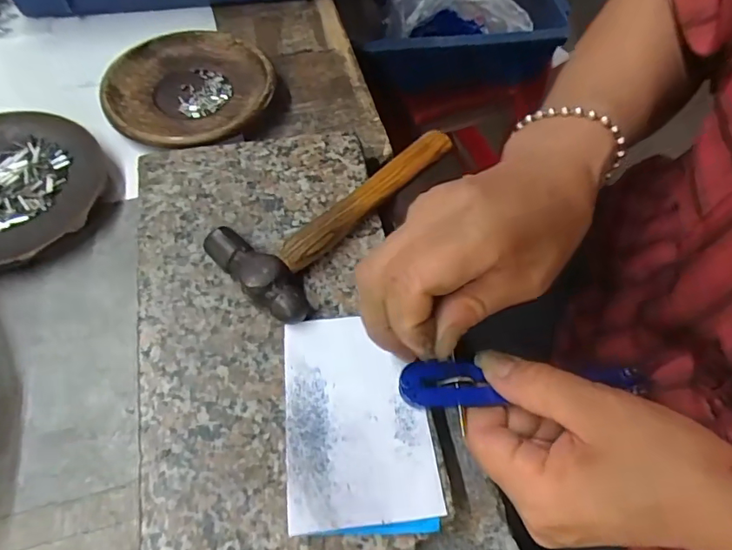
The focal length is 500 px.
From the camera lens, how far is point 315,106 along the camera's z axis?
370 mm

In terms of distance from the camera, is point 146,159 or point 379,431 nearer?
point 379,431

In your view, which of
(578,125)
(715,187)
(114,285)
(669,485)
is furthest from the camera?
(114,285)

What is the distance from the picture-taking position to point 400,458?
22.1cm

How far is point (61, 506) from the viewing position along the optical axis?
0.232 metres

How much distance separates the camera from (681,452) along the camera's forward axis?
187mm

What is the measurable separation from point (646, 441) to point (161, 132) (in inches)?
12.67

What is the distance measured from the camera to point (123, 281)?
28.6cm

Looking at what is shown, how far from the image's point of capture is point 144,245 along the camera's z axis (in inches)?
10.78

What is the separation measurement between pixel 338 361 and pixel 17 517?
0.161 metres

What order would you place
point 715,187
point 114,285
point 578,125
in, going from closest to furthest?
point 715,187 → point 578,125 → point 114,285

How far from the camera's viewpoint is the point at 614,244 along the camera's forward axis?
1.134ft

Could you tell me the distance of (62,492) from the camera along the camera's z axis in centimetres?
23.4

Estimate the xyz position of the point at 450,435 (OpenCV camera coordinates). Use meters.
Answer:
(0.043, 0.081, 0.254)

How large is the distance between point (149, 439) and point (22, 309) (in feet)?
0.399

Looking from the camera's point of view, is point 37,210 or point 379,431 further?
point 37,210

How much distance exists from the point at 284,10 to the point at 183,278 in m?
0.285

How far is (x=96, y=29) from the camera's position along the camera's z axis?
400 mm

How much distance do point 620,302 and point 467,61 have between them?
354 millimetres

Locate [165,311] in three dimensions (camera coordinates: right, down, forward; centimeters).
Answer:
(-10.1, 1.9, 25.4)

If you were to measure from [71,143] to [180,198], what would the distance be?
0.100 meters

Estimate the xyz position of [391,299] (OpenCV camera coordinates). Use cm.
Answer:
(1.0, 1.0, 19.9)

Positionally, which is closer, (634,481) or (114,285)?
(634,481)
